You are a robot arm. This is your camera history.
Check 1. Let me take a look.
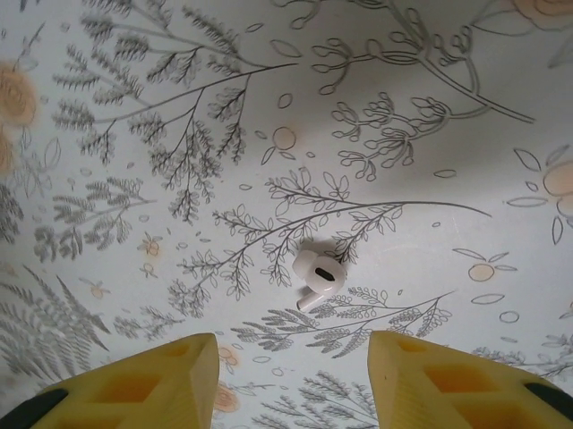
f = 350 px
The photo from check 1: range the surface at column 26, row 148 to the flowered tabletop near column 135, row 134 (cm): 7.3
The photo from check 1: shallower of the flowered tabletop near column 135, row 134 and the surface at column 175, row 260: flowered tabletop near column 135, row 134
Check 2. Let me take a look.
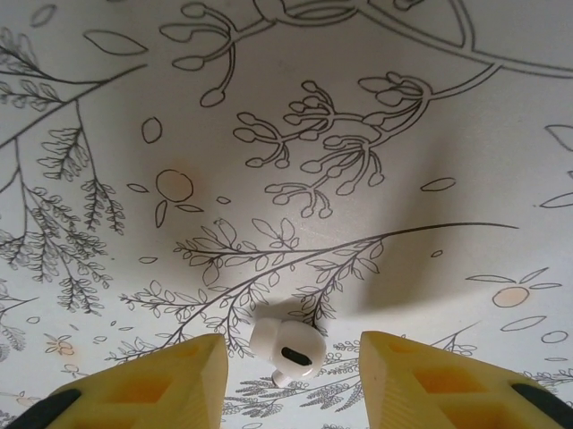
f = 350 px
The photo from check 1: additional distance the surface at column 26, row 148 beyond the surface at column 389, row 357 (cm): 10.4
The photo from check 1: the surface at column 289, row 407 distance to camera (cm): 20.0
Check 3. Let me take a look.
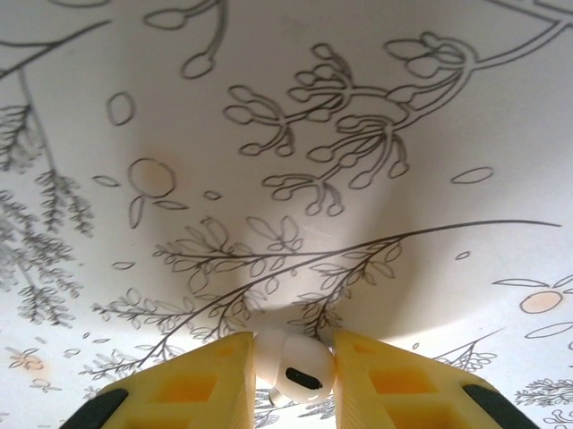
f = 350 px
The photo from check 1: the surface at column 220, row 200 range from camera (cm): 15.4
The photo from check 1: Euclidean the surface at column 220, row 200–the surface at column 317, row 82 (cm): 6.5
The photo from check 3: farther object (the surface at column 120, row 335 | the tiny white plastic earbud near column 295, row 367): surface at column 120, row 335
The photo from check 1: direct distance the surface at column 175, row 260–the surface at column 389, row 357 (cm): 13.2
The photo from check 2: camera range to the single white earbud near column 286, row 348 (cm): 9.6
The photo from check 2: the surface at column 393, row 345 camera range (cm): 8.0
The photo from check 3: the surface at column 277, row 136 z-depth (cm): 6.0
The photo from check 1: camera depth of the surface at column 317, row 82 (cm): 12.1
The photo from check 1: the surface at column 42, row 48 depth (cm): 15.0
